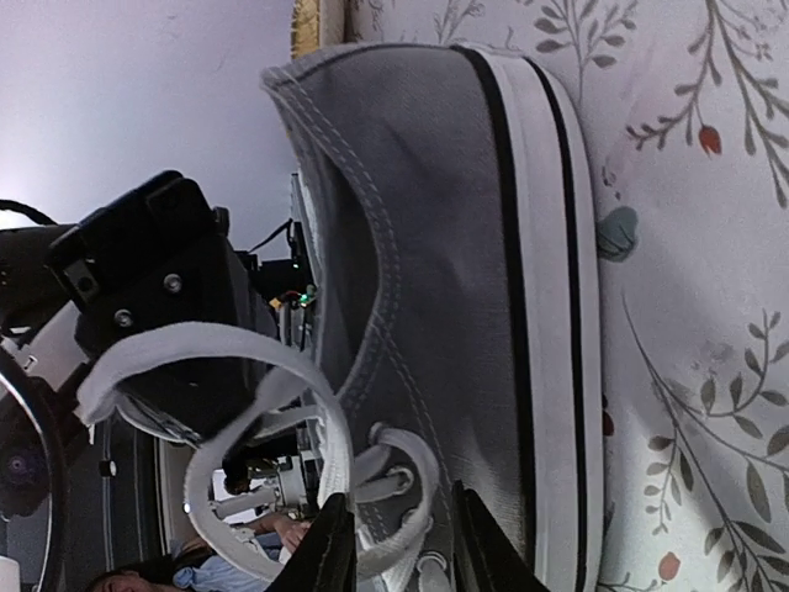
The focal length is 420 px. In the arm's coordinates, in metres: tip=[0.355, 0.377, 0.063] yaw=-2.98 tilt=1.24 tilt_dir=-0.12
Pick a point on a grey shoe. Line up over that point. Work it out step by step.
Grey shoe: at (441, 157)
Going straight down, the gripper lands at: (480, 486)
Error right in the picture: about -0.012 m
Error up in the picture: about 0.082 m
Picture right, in the arm's axes = (cos(yaw), sin(yaw)) = (cos(-2.98), sin(-2.98)) = (-0.987, -0.161)
Picture up, in the arm's axes = (-sin(yaw), cos(yaw)) = (0.161, -0.987)
Move = error right * picture right + error up * picture up = -0.012 * (-0.987, -0.161) + 0.082 * (0.161, -0.987) = (0.025, -0.079) m
New position = tip + move = (0.355, 0.377) + (0.025, -0.079) = (0.380, 0.298) m
Distance to move = sqrt(0.025^2 + (-0.079)^2) = 0.083 m
Lined up before moving (within 0.02 m)? 0.083 >= 0.02, so no
